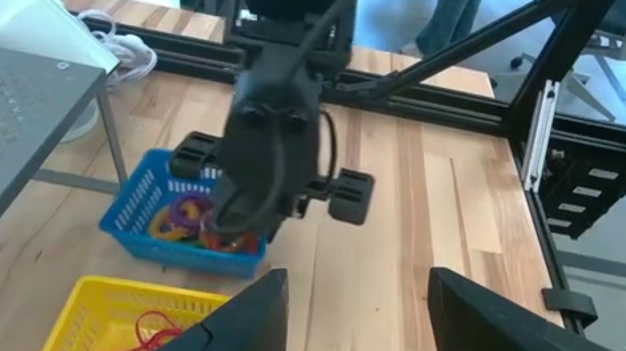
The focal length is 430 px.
**Compute the lateral displacement of the blue basket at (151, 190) from the center of the fingertips.
a) 18.5 cm to the left
b) 18.5 cm to the right**
a

